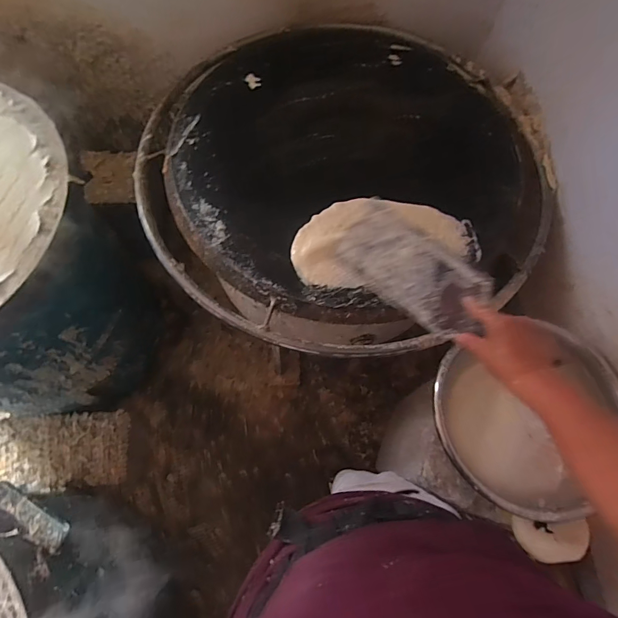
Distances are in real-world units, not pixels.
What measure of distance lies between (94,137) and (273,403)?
0.964m

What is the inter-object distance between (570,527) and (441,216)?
50.7cm

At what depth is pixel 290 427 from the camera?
127.8 centimetres

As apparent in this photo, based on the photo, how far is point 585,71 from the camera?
64.0 centimetres

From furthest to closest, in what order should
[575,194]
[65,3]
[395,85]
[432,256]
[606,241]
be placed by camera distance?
1. [65,3]
2. [395,85]
3. [575,194]
4. [606,241]
5. [432,256]

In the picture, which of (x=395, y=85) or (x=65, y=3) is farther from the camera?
(x=65, y=3)

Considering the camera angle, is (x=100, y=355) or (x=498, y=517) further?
(x=100, y=355)

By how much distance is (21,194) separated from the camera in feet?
2.214

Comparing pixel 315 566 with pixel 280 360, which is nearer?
pixel 315 566

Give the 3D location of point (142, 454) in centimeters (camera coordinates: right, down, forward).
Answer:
(-50.8, 44.5, 119.2)

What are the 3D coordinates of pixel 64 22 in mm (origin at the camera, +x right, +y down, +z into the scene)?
(-574, -673, 913)

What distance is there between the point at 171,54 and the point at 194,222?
0.644 meters

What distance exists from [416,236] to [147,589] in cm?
91.2

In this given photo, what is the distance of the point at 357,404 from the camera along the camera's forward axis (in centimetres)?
132.0

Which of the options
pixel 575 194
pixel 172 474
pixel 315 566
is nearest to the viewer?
pixel 315 566

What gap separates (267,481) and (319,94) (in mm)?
1073

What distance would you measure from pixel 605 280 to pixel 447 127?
38.1 cm

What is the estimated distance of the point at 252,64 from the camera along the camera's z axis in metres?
0.779

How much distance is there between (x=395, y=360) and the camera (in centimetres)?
137.5

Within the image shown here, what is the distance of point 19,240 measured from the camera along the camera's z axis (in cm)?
63.8

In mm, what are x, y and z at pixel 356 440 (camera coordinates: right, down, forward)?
(153, 429, 1270)

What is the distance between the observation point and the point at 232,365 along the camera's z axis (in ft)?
4.420

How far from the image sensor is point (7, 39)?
34.95 inches
